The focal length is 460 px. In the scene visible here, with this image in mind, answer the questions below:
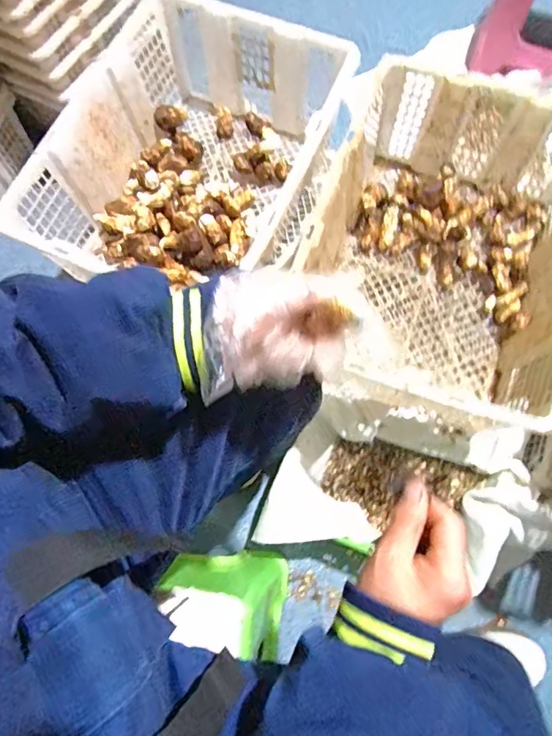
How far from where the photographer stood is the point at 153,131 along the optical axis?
82.9 centimetres

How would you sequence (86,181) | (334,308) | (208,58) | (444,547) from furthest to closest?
(208,58)
(86,181)
(334,308)
(444,547)

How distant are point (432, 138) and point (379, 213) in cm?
14.3

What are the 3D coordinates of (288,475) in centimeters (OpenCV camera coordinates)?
(2.0, 17.5, 72.3)

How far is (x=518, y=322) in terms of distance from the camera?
644 mm

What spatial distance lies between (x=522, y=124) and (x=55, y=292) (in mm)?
695

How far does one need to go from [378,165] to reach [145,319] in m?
0.65

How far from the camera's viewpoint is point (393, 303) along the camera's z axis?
70.9cm

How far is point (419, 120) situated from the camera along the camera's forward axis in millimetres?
729

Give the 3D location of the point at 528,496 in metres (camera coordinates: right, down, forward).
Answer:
(0.357, 0.183, 0.627)

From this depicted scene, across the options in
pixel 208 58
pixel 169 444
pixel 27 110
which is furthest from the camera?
pixel 27 110

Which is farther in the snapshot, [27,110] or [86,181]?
[27,110]

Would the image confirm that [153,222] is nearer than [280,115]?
Yes

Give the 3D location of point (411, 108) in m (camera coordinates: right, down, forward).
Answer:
(0.207, -0.391, 0.716)

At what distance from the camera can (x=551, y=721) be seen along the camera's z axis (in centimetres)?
62.9

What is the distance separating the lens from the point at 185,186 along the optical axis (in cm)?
77.0

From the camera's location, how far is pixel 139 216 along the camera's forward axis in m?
0.74

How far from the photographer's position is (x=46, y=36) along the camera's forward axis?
80.5 cm

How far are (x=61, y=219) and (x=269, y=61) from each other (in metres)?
0.41

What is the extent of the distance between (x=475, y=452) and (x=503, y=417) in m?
0.22

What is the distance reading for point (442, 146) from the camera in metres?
0.75

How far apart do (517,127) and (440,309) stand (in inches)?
11.07

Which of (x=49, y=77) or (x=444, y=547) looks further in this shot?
(x=49, y=77)
